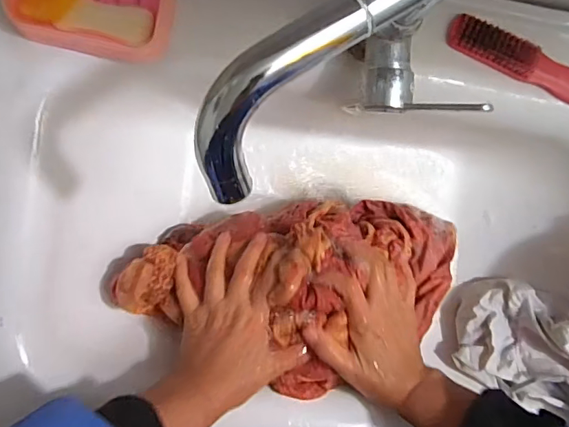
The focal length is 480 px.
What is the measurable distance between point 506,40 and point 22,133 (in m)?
0.445

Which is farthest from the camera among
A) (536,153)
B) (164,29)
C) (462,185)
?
(462,185)

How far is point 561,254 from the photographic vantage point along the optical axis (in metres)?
0.533

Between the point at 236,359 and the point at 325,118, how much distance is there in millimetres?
288

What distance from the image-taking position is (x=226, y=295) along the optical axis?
1.471 feet

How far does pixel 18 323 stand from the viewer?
17.12 inches

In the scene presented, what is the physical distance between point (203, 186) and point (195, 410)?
23.8cm

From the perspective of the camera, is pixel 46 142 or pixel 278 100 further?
pixel 278 100

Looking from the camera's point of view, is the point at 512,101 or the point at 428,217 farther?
the point at 428,217

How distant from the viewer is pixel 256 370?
0.434 meters

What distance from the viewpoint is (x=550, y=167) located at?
516mm

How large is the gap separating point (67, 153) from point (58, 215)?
0.185ft

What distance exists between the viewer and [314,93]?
456 millimetres

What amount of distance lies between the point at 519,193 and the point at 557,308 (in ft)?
0.422

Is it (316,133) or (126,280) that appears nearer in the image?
(126,280)

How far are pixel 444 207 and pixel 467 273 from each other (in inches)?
3.27

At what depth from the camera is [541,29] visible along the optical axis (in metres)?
0.442

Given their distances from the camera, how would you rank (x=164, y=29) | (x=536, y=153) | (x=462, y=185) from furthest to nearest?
(x=462, y=185) > (x=536, y=153) > (x=164, y=29)

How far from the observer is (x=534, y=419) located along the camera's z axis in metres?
0.389

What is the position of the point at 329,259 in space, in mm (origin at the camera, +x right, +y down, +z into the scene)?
(42, 39, 444)

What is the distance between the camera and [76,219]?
465 mm

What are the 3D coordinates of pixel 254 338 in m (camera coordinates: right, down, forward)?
(-0.025, 0.108, 0.441)

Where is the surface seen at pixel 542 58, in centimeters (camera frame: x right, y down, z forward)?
(25.1, -15.1, 44.5)
